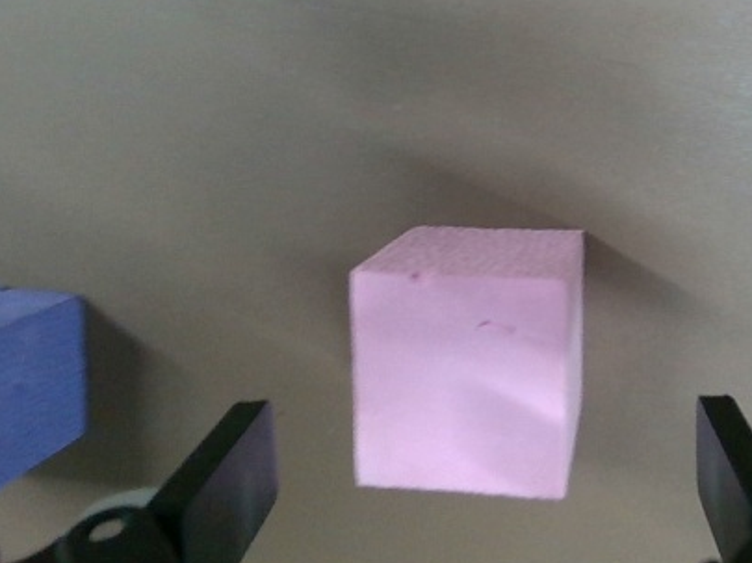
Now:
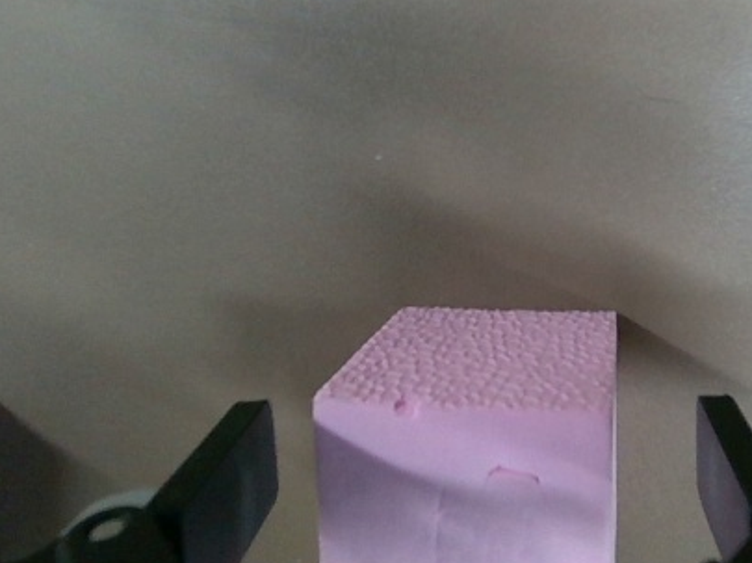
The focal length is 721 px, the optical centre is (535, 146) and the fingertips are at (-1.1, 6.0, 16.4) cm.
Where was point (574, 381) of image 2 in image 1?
[544, 265]
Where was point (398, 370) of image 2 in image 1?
[413, 258]
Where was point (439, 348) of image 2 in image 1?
[443, 248]
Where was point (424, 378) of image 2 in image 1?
[432, 262]
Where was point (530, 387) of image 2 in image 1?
[511, 268]
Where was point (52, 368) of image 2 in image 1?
[135, 276]
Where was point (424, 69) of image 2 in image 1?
[435, 38]
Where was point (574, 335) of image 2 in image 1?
[548, 242]
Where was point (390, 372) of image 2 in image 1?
[408, 259]
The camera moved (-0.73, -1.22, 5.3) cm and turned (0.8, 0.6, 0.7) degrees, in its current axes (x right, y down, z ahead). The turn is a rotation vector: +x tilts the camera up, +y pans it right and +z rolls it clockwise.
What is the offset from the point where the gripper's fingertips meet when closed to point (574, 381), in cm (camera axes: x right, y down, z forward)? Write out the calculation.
Same point in image 1: (544, 265)
Lens distortion: small
Without the rotation = (544, 265) rotated by (-0.8, -0.6, -0.7) degrees = (538, 275)
Parallax in y = 275 − 381 = -106 px
Pixels from centre = 275 − 146 = 129 px
Depth = (focal length × move down − pixels from centre × move ahead) / parallax = (721 × (-1.22) − 129 × 5.3) / (-106) = (-879.62 − 683.7) / (-106) = -1563.32 / (-106) = 14.7 cm
Right of the camera = (x − centre x) × depth / focal length = (574 − 535) × 14.7 / 721 = 0.8 cm
Down from the camera = (y − centre y) × depth / focal length = (381 − 146) × 14.7 / 721 = 4.8 cm
From the fingertips = (right, down, depth) − fingertips = (0.8, 4.8, 14.7) − (-1.1, 6.0, 16.4) = (1.9, -1.2, -1.7) cm
If I closed now, would that point be between the fingertips? maybe
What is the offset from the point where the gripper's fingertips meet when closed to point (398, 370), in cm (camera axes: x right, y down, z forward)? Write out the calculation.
Same point in image 1: (413, 258)
Lens distortion: small
Without the rotation = (413, 258) rotated by (-0.8, -0.6, -0.7) degrees = (406, 270)
Parallax in y = 270 − 370 = -100 px
Pixels from centre = 270 − 146 = 124 px
Depth = (focal length × move down − pixels from centre × move ahead) / parallax = (721 × (-1.22) − 124 × 5.3) / (-100) = (-879.62 − 657.2) / (-100) = -1536.82 / (-100) = 15.4 cm
Right of the camera = (x − centre x) × depth / focal length = (398 − 535) × 15.4 / 721 = -2.9 cm
Down from the camera = (y − centre y) × depth / focal length = (370 − 146) × 15.4 / 721 = 4.8 cm
From the fingertips = (right, down, depth) − fingertips = (-2.9, 4.8, 15.4) − (-1.1, 6.0, 16.4) = (-1.8, -1.2, -1.0) cm
If I closed now, would that point be between the fingertips? maybe
